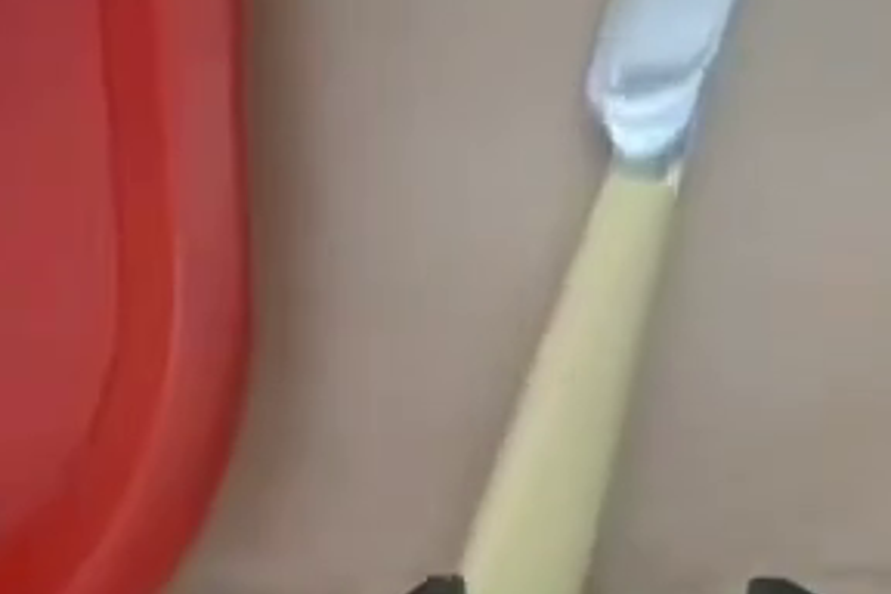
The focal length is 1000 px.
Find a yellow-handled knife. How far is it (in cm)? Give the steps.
Location: (530, 552)
Edge pixels: (515, 418), (617, 445)
Size in the image = sqrt((617 - 515)**2 + (445 - 418)**2) = 106 px
Actual size ~ 1.4 cm
Depth = focal length * actual size / size in the image = 1000 * 1.4 / 106 = 13.2 cm
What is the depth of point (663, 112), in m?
0.131
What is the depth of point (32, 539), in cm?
13.3
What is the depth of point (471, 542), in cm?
13.5
